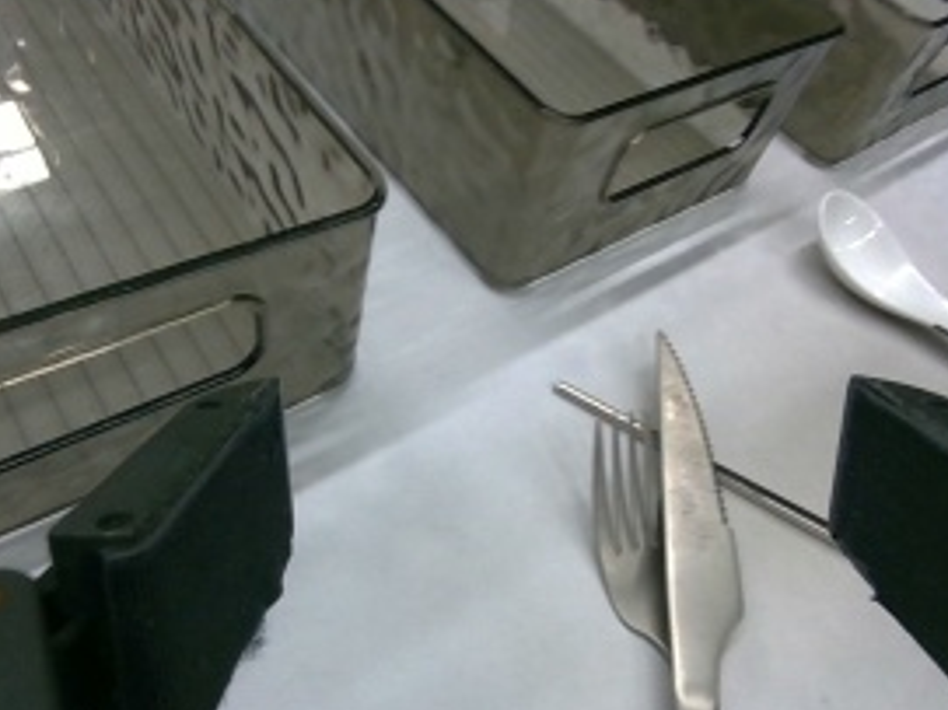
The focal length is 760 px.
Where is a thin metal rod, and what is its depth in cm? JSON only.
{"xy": [785, 508], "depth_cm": 24.4}
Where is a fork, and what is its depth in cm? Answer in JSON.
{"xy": [624, 494], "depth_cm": 23.0}
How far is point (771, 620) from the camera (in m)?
0.220
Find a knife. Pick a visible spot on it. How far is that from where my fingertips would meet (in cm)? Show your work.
Where the fingertips would meet: at (568, 418), depth ≈ 11.4 cm
Knife: at (701, 564), depth ≈ 21.3 cm
Ahead = object depth - fingertip depth = 21.3 - 11.4 = 9.9 cm
Right of the fingertips ≈ 4.6 cm
Down from the fingertips ≈ 4.8 cm
Straight-line distance = √(ahead² + right² + down²) = √(9.9² + 4.6² + 4.8²) = 11.9 cm
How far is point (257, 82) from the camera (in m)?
0.213
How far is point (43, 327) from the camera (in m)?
0.141
